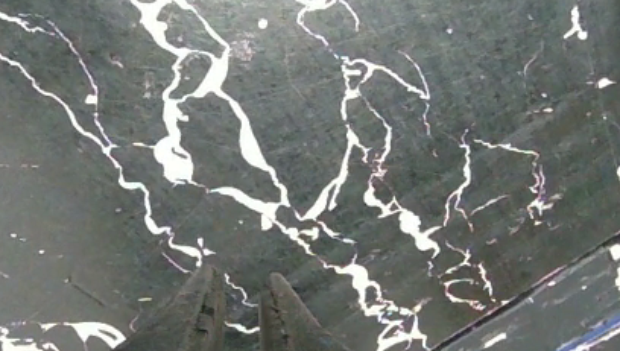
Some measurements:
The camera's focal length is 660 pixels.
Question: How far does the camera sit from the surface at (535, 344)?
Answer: 38.1 centimeters.

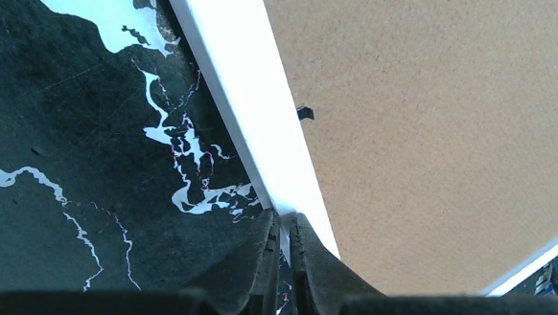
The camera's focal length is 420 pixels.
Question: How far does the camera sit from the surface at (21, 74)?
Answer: 11.0 centimeters.

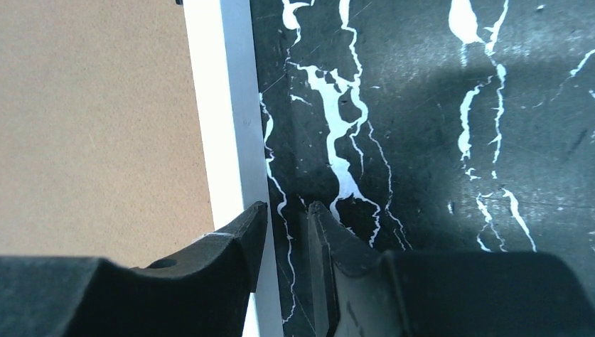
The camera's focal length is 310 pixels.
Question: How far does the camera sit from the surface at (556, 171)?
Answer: 10.8 centimeters.

